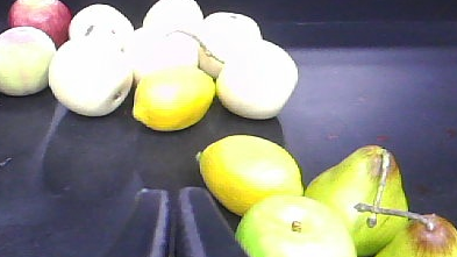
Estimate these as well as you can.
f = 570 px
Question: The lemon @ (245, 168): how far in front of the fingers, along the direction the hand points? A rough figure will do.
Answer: 30 centimetres

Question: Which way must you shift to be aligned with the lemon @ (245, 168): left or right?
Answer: right

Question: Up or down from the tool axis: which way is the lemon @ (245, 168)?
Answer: down

